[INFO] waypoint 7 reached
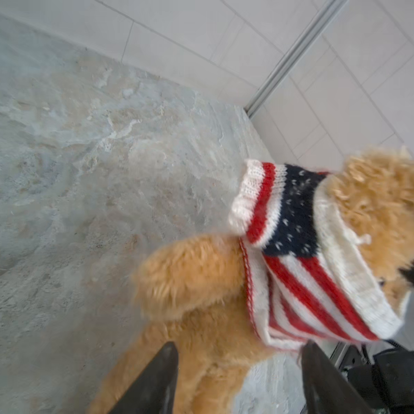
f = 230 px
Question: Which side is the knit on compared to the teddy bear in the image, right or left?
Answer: Right

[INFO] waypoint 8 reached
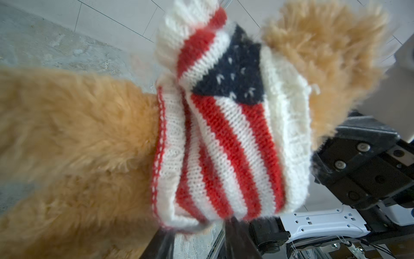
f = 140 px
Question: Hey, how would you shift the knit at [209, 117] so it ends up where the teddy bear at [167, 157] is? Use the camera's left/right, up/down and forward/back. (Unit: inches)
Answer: Left: 0.7 inches, down: 0.7 inches, forward: 0.2 inches

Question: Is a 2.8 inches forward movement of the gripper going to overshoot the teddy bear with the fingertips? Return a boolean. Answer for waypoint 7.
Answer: True

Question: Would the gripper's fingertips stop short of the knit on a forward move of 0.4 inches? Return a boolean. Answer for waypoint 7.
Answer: True

